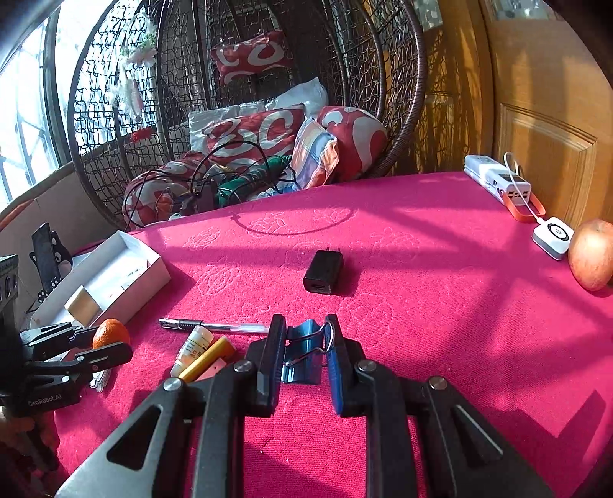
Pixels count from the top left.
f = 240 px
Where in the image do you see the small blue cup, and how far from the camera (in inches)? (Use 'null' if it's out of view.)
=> null
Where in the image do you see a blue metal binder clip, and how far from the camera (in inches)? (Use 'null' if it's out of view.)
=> (305, 351), 5 in
